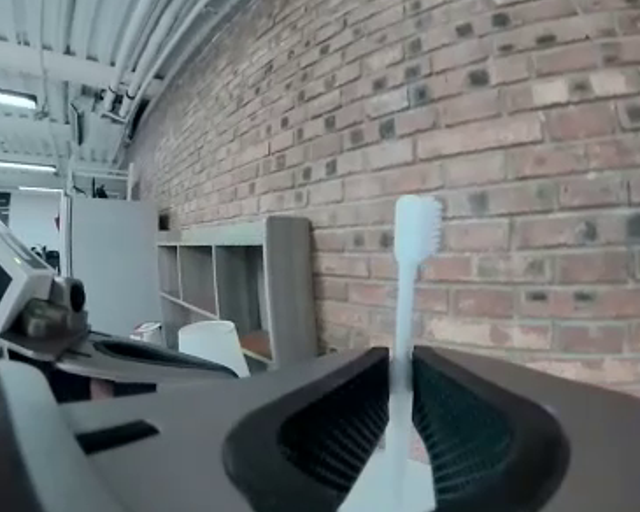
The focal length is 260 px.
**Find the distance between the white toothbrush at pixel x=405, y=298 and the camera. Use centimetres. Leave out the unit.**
10.8

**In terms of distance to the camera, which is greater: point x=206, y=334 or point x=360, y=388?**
point x=206, y=334

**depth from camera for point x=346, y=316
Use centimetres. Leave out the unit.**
62.4

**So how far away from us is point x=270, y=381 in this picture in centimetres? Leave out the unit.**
8.0

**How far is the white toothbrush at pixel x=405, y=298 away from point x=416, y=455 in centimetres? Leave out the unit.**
62.1

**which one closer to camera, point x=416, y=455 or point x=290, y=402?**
point x=290, y=402

